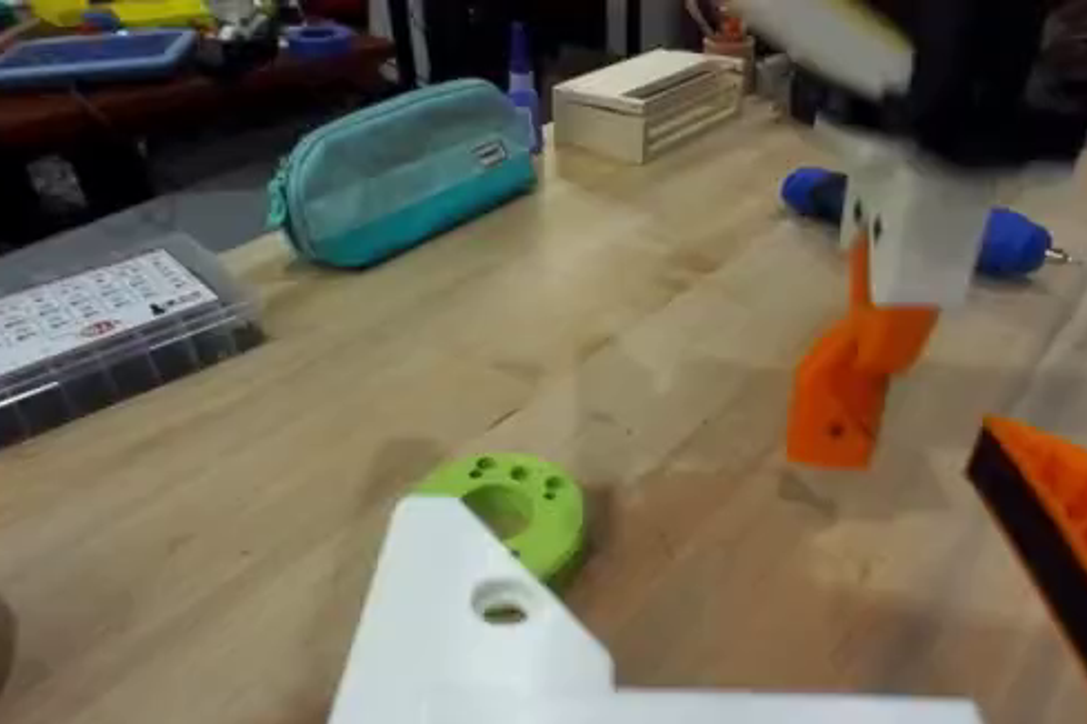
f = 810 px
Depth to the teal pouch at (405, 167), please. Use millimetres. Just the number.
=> 630
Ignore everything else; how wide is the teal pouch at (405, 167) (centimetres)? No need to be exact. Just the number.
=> 10
